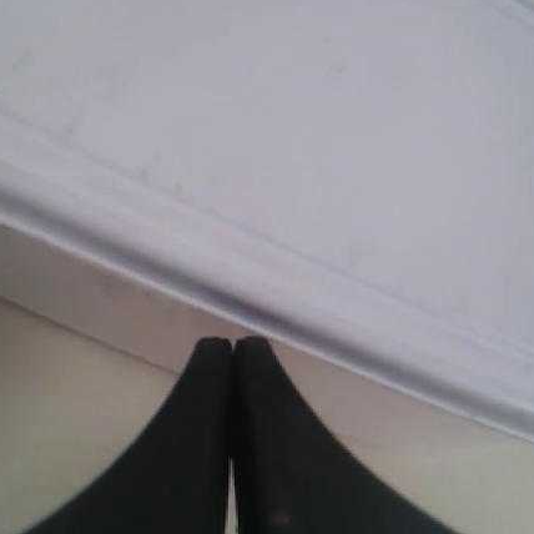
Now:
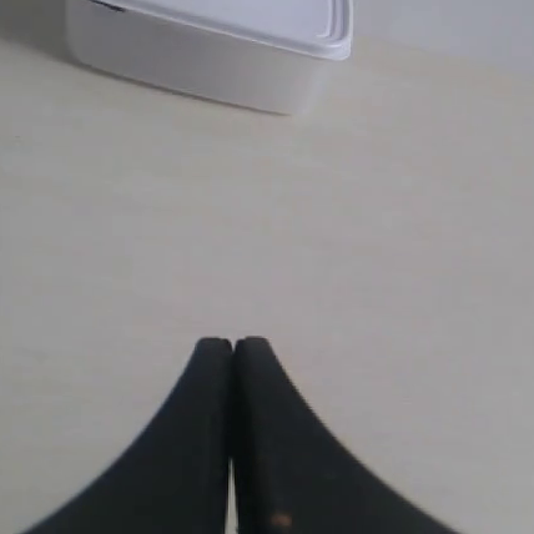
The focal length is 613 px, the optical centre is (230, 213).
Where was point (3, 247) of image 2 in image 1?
out of view
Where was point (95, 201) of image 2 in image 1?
out of view
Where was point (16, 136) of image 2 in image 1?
out of view
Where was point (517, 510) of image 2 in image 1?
out of view
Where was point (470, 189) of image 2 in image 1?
out of view
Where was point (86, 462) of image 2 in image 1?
out of view
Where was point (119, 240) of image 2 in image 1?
out of view
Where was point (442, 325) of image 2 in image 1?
out of view
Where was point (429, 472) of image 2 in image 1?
out of view
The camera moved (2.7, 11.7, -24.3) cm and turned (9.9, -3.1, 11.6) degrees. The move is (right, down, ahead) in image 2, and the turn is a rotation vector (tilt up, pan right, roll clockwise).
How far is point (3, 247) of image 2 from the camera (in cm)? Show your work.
Match in image 1: out of view, so can't triangulate
Depth by eye ≈ 31.2 cm
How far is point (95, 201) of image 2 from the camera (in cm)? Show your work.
Match in image 1: out of view, so can't triangulate
Depth by eye ≈ 34.3 cm
